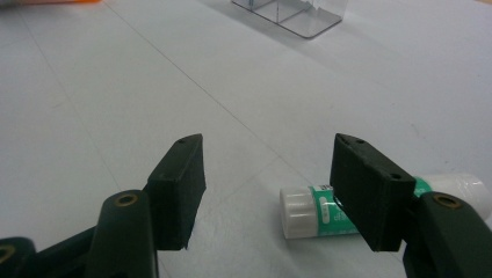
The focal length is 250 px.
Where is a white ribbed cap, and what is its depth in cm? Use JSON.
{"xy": [297, 209], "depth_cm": 12.1}
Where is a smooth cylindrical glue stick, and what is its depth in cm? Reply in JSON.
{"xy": [313, 217], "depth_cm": 12.0}
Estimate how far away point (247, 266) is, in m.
0.129
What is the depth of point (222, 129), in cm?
18.5
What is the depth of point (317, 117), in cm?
18.6
